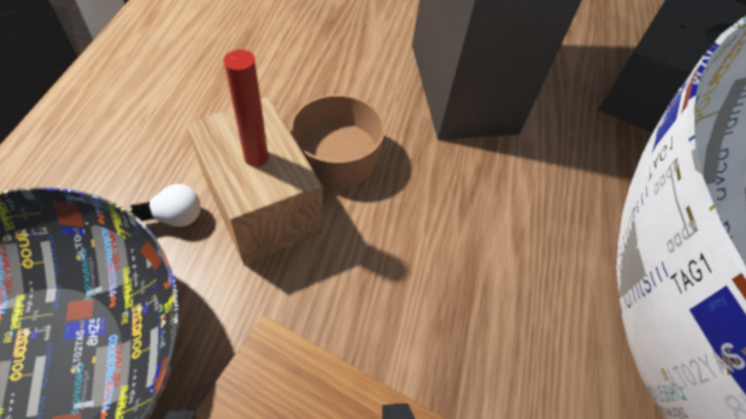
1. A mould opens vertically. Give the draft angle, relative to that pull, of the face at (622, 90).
0°.
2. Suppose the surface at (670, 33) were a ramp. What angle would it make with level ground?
0°.
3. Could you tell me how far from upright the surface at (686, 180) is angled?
1°.
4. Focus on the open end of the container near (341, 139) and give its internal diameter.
6cm.
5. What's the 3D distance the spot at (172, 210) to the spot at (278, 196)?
7cm.
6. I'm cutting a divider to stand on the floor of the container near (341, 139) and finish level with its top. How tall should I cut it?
2cm.
